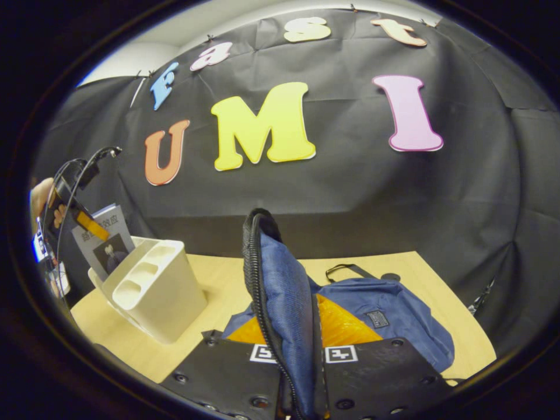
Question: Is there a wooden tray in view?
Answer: no

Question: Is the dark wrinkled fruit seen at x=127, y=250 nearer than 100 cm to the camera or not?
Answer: not visible

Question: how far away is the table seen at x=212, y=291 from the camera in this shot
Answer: 46.4 cm

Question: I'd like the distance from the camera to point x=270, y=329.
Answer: 7.4 cm

